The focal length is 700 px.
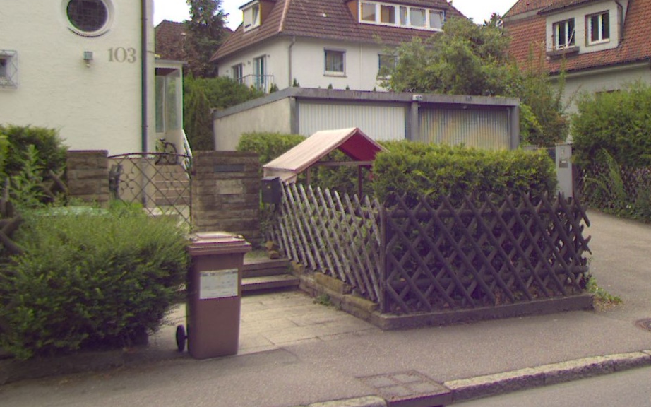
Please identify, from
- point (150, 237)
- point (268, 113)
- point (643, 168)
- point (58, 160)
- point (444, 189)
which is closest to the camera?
point (150, 237)

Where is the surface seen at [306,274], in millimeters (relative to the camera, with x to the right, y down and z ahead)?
(-187, 750, 7808)

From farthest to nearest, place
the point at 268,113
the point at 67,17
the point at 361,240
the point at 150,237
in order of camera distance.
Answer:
1. the point at 268,113
2. the point at 67,17
3. the point at 361,240
4. the point at 150,237

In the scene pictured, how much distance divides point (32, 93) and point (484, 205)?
10.8 metres

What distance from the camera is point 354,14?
34438 mm

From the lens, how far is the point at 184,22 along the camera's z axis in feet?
141

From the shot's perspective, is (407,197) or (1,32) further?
(1,32)

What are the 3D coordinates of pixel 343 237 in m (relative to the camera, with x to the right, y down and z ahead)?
(0.20, 0.33, 7.17)

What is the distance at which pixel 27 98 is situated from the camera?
14.3m

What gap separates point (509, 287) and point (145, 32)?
1075cm

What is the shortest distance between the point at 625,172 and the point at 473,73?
7.44 meters

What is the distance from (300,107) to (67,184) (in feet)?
26.3

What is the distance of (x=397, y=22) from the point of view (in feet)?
117

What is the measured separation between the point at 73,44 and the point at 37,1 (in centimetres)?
102

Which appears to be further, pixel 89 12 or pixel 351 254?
pixel 89 12

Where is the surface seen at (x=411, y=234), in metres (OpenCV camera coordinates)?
(0.84, 0.29, 6.72)

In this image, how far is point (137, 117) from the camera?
15195mm

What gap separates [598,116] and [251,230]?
9.17 meters

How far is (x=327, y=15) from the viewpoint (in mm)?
33834

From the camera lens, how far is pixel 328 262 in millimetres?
7344

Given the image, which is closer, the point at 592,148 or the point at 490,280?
the point at 490,280

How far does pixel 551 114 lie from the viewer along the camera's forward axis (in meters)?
19.0

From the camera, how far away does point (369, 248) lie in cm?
659
